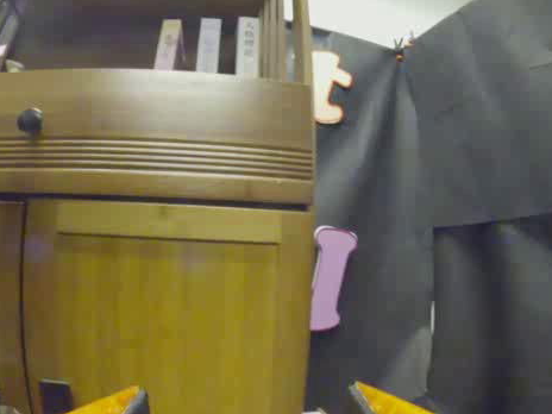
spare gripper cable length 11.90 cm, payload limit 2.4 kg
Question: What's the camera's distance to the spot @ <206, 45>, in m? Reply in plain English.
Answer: 0.651 m, roughly.

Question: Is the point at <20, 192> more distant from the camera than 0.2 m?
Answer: Yep

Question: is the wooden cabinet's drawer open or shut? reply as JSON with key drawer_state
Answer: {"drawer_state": "shut"}

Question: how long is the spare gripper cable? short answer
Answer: 11.90 cm

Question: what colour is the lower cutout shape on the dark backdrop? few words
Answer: light purple

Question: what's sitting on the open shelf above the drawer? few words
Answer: three upright books or slim boxes

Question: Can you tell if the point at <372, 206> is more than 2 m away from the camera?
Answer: Nope

